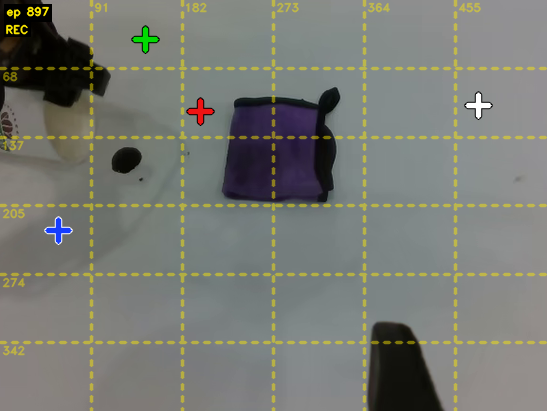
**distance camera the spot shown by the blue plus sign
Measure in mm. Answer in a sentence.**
The camera sees the spot shown by the blue plus sign at a depth of 569 mm.

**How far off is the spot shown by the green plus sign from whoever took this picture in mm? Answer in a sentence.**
The estimated depth of the spot shown by the green plus sign from the camera is 702 mm.

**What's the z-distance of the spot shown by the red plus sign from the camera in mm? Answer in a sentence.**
Looking through the camera, the spot shown by the red plus sign is about 636 mm away.

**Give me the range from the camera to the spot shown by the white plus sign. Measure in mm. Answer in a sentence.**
The range from the camera to the spot shown by the white plus sign is 612 mm.

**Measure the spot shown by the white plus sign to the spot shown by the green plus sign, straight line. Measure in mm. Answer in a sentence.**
Measured in 3D, the distance from the spot shown by the white plus sign to the spot shown by the green plus sign is 393 mm.

